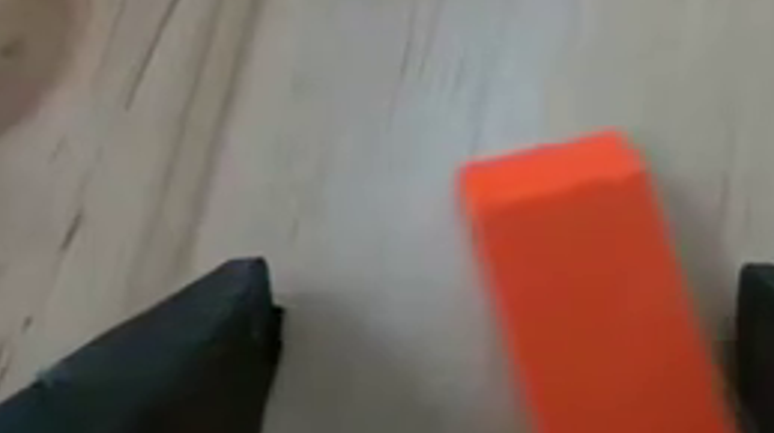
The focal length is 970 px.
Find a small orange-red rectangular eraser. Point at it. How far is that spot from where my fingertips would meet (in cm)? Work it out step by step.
Where the fingertips would meet: at (520, 315), depth ≈ 11.0 cm
Small orange-red rectangular eraser: at (608, 356), depth ≈ 9.3 cm
Forward = object depth - fingertip depth = 9.3 - 11.0 = -1.7 cm
Right of the fingertips ≈ 0.7 cm
Down from the fingertips ≈ 0.1 cm
Total distance = √(forward² + right² + down²) = √((-1.7)² + 0.7² + 0.1²) = 1.8 cm
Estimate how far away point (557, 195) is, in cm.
9.6
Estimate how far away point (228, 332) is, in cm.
8.8
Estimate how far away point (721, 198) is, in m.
0.106
